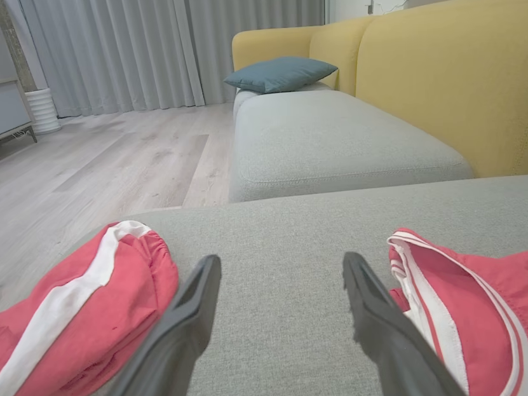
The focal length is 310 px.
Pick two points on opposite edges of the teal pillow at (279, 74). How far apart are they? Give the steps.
Physical size ≈ 65.5 cm
Opposite edges: (224, 79), (337, 69)
Size in pixels = √((337 - 224)² + (79 - 69)²) = 113 px
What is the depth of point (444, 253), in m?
0.252
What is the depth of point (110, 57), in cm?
323.2
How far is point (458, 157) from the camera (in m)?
0.731
